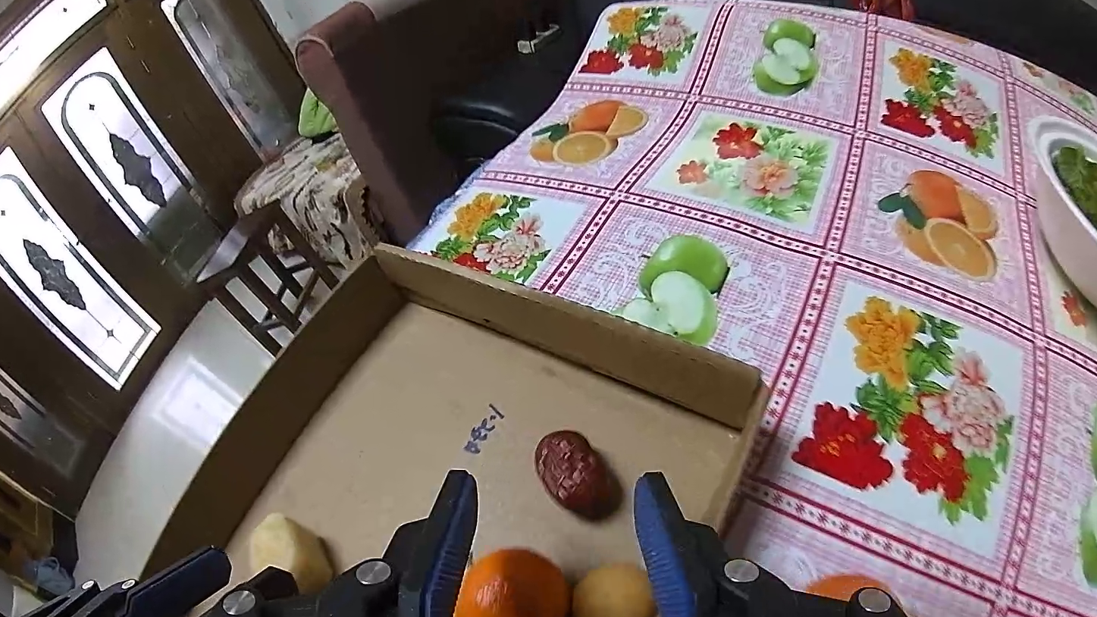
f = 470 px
**For the pale yellow chunk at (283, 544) to be deleted by the crop, which half of the frame should be trimmed off, right or left?**
left

**Does dragging the pale yellow chunk leftward take it away from the middle of the image?**
yes

